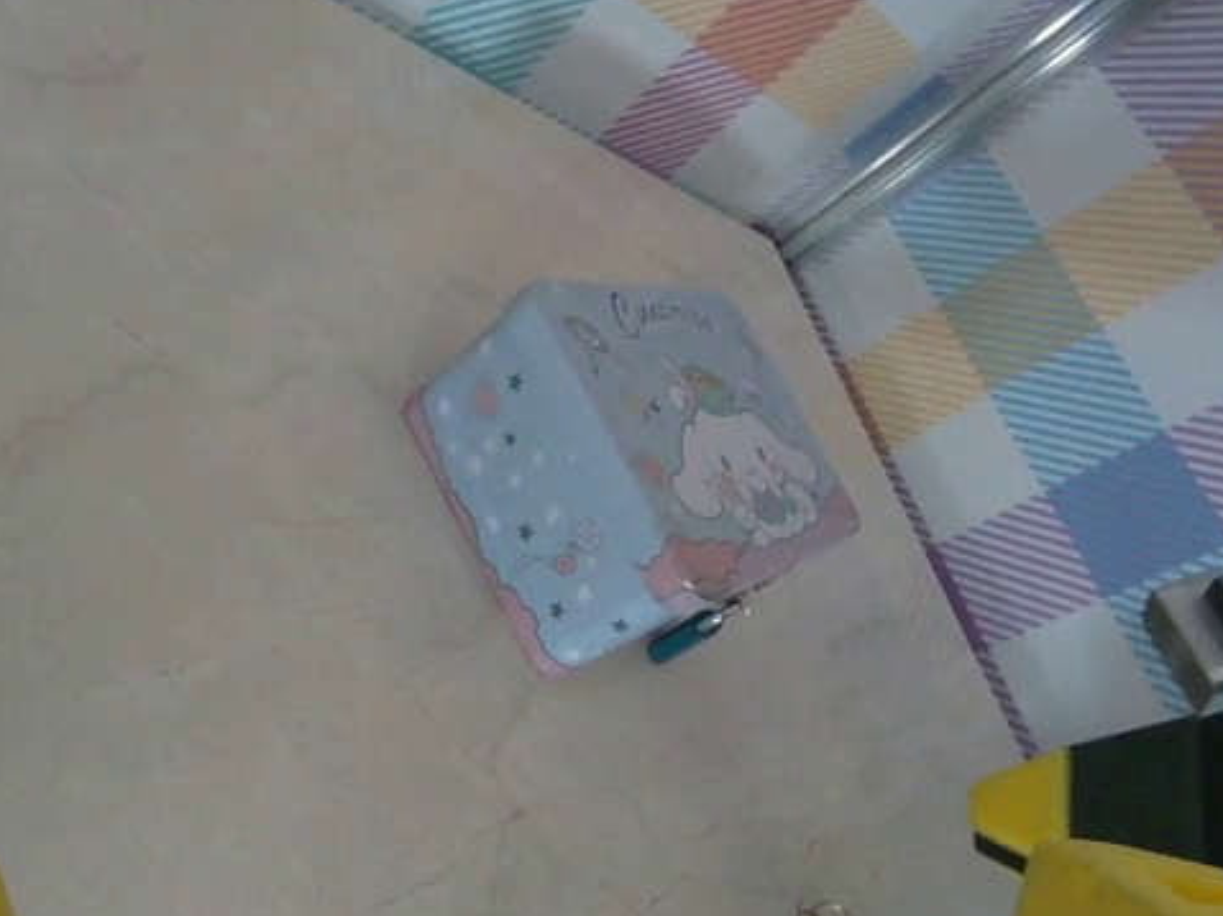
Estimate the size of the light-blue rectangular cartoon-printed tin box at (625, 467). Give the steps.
Physical size: about 12.8 cm
Edge pixels: (525, 291), (710, 615)
Apparent size = sqrt((710 - 525)^2 + (615 - 291)^2) = 373 px
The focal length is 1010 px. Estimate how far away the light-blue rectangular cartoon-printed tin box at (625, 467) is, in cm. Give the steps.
Distance from the camera = focal length * physical size / apparent size = 1010 * 12.8 / 373 = 34.7 cm
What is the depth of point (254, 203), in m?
0.393
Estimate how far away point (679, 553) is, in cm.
33.0
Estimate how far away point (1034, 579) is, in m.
0.740
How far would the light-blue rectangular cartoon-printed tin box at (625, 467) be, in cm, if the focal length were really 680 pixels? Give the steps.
Distance from the camera = focal length * physical size / apparent size = 680 * 12.8 / 373 = 23.3 cm
